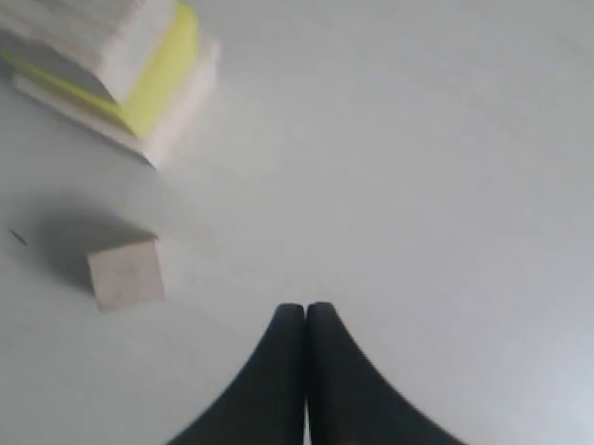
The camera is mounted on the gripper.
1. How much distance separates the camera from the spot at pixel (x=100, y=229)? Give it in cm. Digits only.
33.7
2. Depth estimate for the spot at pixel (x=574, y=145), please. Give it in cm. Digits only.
40.5
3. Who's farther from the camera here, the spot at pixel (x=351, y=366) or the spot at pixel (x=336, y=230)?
spot at pixel (x=336, y=230)
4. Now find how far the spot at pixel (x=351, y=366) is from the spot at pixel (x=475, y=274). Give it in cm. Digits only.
32.4
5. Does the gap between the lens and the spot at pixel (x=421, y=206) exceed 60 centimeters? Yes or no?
no
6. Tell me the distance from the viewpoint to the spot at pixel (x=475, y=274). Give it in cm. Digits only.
38.5
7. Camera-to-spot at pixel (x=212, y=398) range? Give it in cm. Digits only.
34.8
